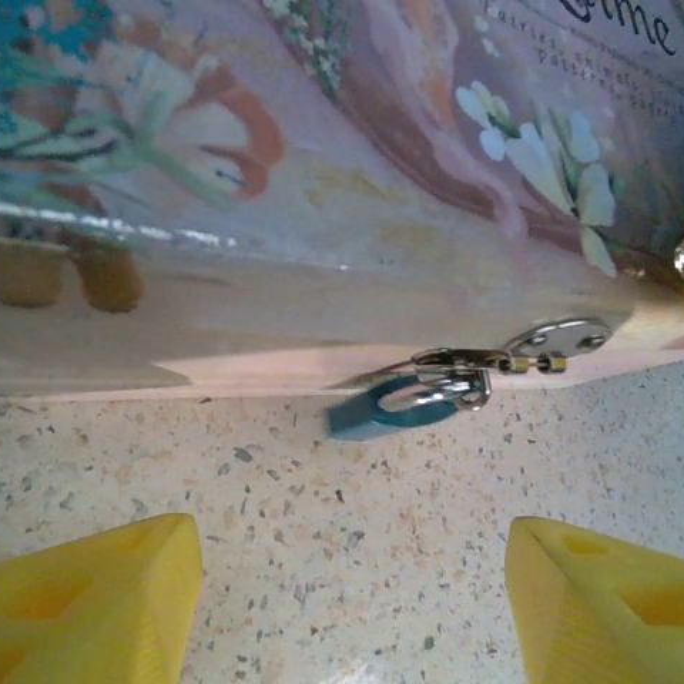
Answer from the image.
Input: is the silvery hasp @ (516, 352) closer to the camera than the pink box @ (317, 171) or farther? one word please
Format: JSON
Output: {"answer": "farther"}
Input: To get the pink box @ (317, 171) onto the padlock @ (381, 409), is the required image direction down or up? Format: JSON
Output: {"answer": "down"}
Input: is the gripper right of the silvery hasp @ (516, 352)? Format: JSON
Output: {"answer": false}
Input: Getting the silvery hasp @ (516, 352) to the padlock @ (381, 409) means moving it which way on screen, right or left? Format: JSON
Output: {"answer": "left"}
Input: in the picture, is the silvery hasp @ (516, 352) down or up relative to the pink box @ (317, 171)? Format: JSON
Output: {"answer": "down"}
